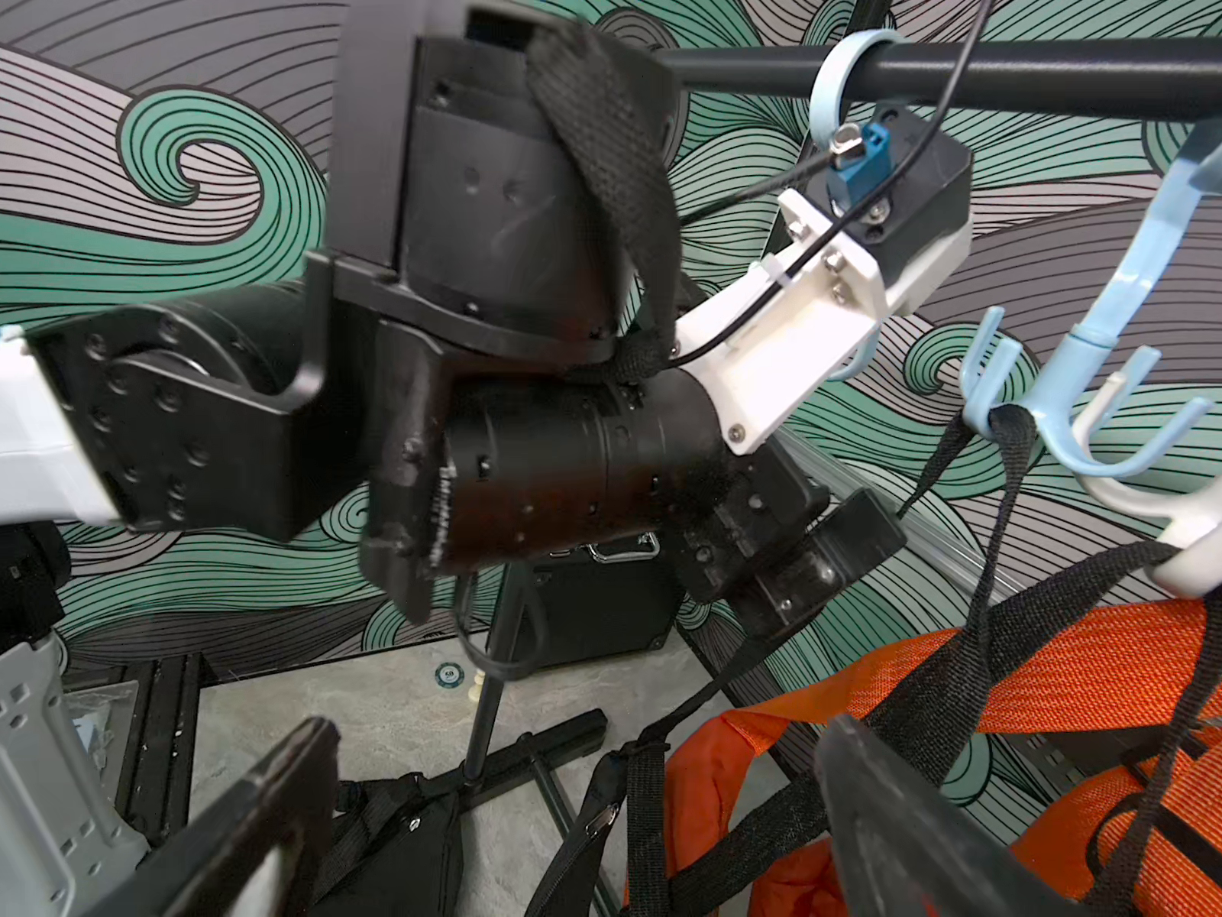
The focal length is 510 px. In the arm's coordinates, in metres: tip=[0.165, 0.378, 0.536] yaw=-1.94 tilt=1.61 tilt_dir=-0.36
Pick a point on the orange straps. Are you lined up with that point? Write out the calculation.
Orange straps: at (1089, 667)
Spot straight below the gripper: below the image
Error right in the image ≈ 0.200 m
Error up in the image ≈ 0.076 m
Image right, in the arm's axes = (cos(yaw), sin(yaw)) = (cos(-1.94), sin(-1.94)) = (-0.361, -0.933)
Image up, in the arm's axes = (-sin(yaw), cos(yaw)) = (0.933, -0.361)
Move = error right × image right + error up × image up = 0.200 × (-0.361, -0.933) + 0.076 × (0.933, -0.361) = (-0.001, -0.214) m
Target = tip + move = (0.165, 0.378) + (-0.001, -0.214) = (0.164, 0.164) m
Length of the move = √((-0.001)² + (-0.214)²) = 0.214 m
Lined up (within 0.02 m)? 0.214 ≥ 0.02, so no
